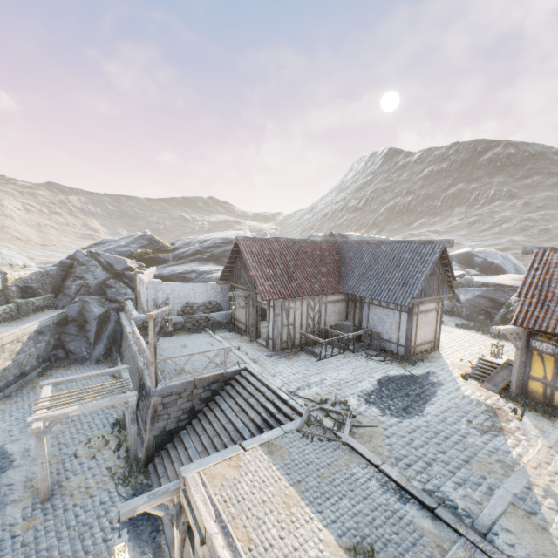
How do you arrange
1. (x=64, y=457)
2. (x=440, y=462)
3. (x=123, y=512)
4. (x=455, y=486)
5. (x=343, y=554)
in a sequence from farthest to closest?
(x=64, y=457), (x=440, y=462), (x=455, y=486), (x=123, y=512), (x=343, y=554)

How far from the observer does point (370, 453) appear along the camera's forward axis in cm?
770

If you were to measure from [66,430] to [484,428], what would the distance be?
17352 mm

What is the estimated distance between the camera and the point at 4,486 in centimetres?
1015

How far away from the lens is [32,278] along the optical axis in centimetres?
2277

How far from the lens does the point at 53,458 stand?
11.5 m

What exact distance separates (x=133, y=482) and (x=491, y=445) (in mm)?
11981

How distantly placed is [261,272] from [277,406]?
6.78 metres

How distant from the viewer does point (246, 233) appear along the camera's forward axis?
36781mm

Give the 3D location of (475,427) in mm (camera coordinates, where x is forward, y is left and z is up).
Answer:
(9016, -6353, -4804)

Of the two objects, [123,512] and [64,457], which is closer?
[123,512]

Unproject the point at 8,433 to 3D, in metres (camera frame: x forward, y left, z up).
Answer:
(12.88, 12.50, -7.15)

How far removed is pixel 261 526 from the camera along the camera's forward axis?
226 inches

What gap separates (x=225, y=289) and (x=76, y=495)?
12.2 meters

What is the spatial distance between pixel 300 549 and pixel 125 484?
8.21 m

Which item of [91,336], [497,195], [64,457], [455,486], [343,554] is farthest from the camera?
[497,195]

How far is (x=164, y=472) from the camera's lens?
10.5 m

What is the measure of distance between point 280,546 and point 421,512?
3.20 m

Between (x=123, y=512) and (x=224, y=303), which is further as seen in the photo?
(x=224, y=303)

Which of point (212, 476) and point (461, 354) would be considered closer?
point (212, 476)

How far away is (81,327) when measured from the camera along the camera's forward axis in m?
21.2

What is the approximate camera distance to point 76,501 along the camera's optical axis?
9.65 meters

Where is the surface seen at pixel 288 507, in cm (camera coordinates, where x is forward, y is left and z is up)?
(616, -20, -505)
